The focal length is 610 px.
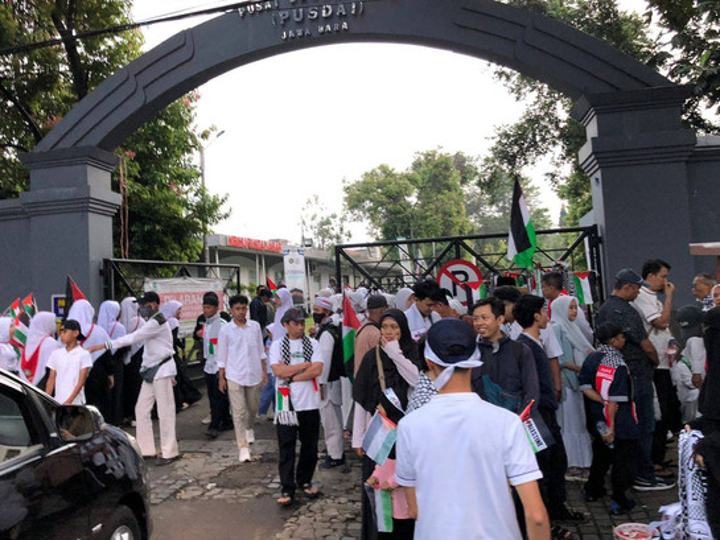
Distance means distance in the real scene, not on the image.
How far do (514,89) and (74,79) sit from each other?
1310 centimetres

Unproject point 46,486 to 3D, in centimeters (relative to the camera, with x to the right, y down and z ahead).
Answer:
(-154, 107, 293)

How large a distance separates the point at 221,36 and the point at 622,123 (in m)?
5.89

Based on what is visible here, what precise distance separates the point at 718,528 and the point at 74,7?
14718mm

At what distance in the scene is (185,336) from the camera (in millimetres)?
10667

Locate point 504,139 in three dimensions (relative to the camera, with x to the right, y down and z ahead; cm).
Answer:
(469, -428, 1996)

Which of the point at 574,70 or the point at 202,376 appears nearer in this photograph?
the point at 574,70

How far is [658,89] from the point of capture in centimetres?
791

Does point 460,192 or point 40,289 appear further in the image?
point 460,192

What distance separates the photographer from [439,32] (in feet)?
28.2

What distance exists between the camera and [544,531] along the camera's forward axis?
2242 millimetres

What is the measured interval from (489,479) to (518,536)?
27 cm

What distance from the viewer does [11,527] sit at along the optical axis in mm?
2578

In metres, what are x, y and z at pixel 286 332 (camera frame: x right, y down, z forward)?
(-0.80, 0.67, 6.54)

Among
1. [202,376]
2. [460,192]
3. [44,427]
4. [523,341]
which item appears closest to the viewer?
[44,427]

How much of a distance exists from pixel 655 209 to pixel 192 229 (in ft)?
35.2

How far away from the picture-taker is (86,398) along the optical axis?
8.08m

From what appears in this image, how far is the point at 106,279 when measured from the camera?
940 centimetres

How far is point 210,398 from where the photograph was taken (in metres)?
8.60

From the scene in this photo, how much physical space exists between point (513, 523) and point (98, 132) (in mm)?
9027

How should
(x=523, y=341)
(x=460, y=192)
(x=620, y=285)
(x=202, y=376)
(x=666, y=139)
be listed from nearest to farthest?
(x=523, y=341)
(x=620, y=285)
(x=666, y=139)
(x=202, y=376)
(x=460, y=192)

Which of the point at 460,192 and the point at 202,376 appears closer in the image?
the point at 202,376

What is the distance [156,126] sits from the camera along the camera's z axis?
1469cm
